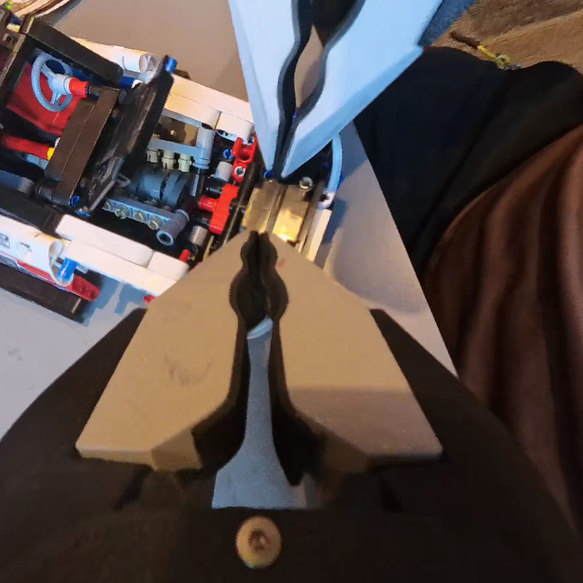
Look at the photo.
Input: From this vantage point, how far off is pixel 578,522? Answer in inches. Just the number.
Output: 6
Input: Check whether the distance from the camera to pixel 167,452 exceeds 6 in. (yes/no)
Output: no
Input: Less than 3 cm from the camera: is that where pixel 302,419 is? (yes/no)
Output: no
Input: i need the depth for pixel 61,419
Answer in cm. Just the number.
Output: 7
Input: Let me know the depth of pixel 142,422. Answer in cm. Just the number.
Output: 7
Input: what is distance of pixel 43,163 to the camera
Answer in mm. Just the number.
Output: 186
